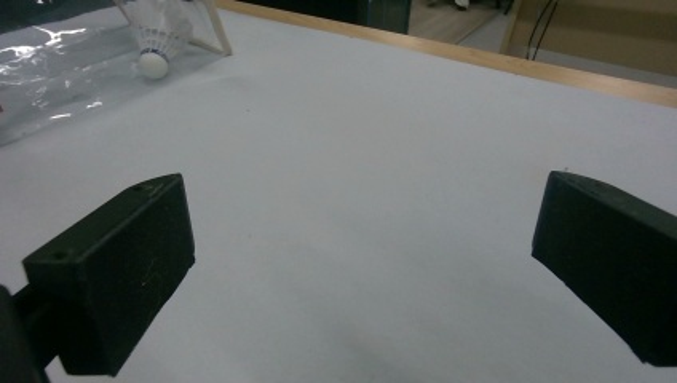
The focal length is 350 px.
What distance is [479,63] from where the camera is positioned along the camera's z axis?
1.350 ft

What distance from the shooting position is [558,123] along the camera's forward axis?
0.934 feet

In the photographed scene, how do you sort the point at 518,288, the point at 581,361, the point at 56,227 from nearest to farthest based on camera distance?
the point at 581,361
the point at 518,288
the point at 56,227

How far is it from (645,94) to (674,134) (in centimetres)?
8.6

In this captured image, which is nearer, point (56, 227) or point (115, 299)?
point (115, 299)

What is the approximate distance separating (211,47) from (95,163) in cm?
21.3

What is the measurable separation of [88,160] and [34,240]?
0.08 m

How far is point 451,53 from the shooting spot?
0.44 meters

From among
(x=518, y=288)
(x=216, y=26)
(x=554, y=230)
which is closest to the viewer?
(x=554, y=230)

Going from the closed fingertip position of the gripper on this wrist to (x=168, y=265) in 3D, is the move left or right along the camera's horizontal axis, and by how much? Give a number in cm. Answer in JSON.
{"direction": "left", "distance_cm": 4.7}

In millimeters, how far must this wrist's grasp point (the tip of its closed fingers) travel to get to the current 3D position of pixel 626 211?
66

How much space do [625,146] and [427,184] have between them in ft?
0.53

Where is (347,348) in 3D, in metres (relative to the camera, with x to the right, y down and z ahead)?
(0.004, 0.070, 0.154)

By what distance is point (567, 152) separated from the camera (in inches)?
10.07

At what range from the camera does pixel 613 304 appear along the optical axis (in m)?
0.07

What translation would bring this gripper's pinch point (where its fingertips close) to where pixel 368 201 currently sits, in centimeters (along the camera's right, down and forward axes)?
(1.0, 0.0, 11.0)

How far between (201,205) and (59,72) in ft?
0.99

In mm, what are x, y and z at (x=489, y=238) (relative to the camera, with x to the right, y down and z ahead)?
(87, 27, 198)

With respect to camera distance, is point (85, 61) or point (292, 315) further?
point (85, 61)

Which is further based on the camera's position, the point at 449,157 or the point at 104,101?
the point at 104,101

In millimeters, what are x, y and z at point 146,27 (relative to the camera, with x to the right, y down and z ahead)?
(-199, -169, 357)

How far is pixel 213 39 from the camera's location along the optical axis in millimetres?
395

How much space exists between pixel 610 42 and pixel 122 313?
4.869ft

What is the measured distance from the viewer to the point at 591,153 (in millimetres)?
253

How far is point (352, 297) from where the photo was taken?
173 mm

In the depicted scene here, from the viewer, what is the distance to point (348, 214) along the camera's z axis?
214 millimetres

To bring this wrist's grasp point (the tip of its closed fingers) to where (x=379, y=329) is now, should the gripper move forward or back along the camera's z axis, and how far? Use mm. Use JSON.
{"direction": "forward", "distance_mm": 48}
